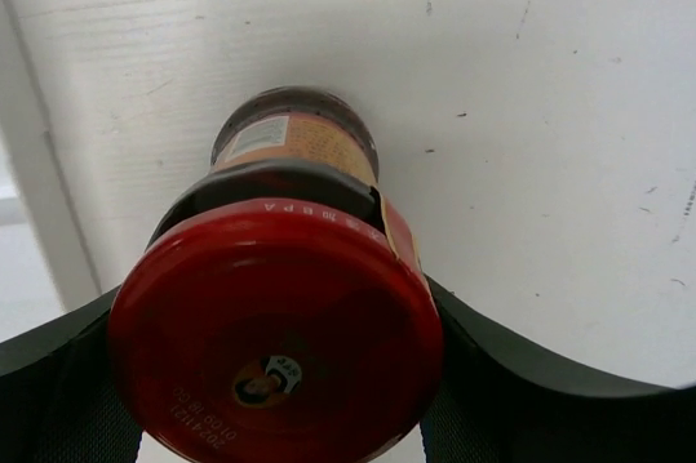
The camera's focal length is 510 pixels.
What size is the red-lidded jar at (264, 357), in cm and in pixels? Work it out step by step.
Real span ≈ 7.3 cm
Edges: (197, 461), (376, 188)
Span in the image = sqrt((376 - 197)^2 + (461 - 188)^2) = 326 px
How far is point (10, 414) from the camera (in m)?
0.071
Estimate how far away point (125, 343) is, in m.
0.098
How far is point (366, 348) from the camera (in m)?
0.099
